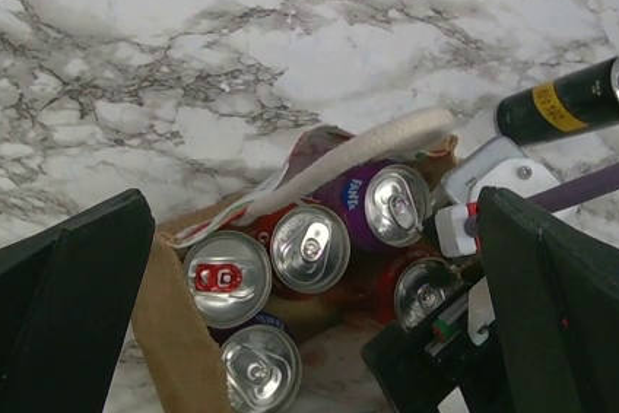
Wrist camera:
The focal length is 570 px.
Depth-wise, along the approach, the Coke can at (227, 266) lies in front of the fingers by 0.060 meters.
Aligning the TCP with the Coke can at (227, 266) requires a shift to the left.
